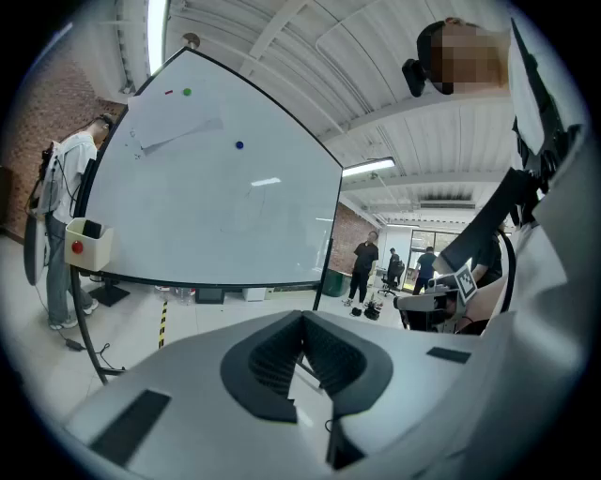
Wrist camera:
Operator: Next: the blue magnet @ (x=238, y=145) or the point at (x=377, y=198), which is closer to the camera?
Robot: blue magnet @ (x=238, y=145)
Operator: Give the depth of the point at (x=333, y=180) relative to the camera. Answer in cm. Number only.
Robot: 100.6
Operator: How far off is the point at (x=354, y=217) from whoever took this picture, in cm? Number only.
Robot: 497.1
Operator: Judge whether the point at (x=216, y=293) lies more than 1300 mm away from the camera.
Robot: Yes
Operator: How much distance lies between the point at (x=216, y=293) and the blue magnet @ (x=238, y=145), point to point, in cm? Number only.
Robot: 190.7
